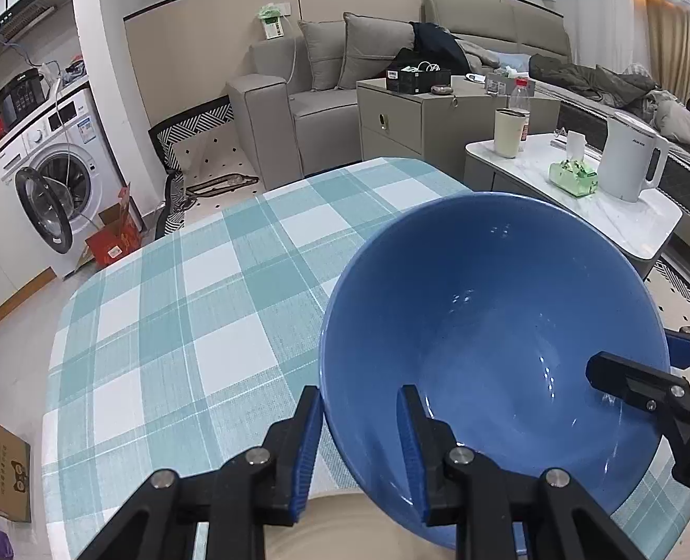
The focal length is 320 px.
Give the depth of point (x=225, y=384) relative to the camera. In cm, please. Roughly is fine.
27 cm

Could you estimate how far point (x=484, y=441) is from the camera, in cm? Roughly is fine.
15 cm

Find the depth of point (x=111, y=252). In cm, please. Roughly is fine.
112 cm

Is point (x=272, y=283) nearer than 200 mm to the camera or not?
No

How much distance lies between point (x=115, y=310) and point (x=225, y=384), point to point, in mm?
236 mm

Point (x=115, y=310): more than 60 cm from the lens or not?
No

